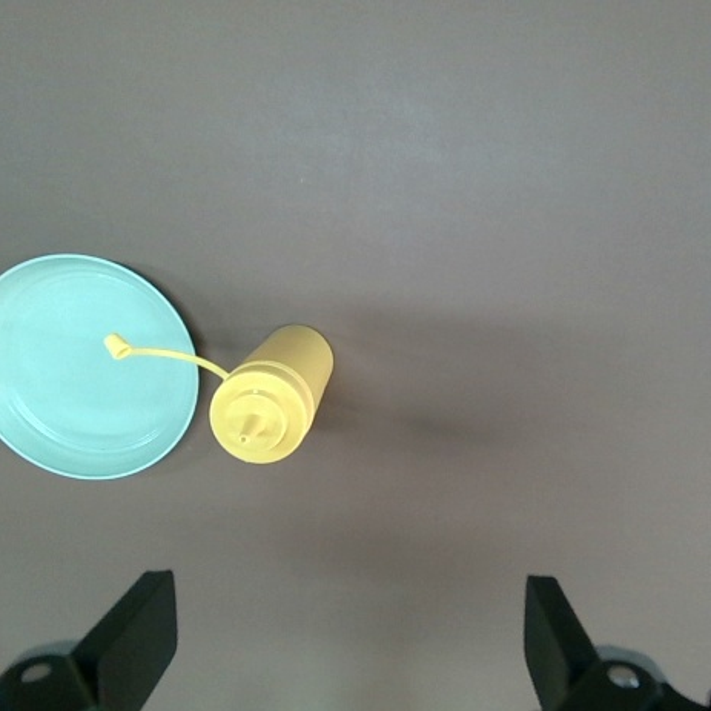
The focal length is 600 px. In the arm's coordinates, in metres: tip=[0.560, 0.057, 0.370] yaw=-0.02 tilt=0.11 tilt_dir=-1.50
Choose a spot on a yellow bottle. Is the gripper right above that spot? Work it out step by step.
Yellow bottle: at (263, 406)
Going straight down, the gripper lands at: (374, 345)
Offset right in the image: about -0.066 m
Offset up in the image: about -0.006 m
Image right, in the arm's axes = (cos(yaw), sin(yaw)) = (cos(-0.02), sin(-0.02)) = (1.000, -0.020)
Image up, in the arm's axes = (-sin(yaw), cos(yaw)) = (0.020, 1.000)
Move = offset right * image right + offset up * image up = -0.066 * (1.000, -0.020) + (-0.006) * (0.020, 1.000) = (-0.066, -0.005) m
Target = tip + move = (0.560, 0.057) + (-0.066, -0.005) = (0.494, 0.052) m
Distance to move = sqrt((-0.066)^2 + (-0.005)^2) = 0.066 m
Lined up (within 0.02 m)? 0.066 >= 0.02, so no
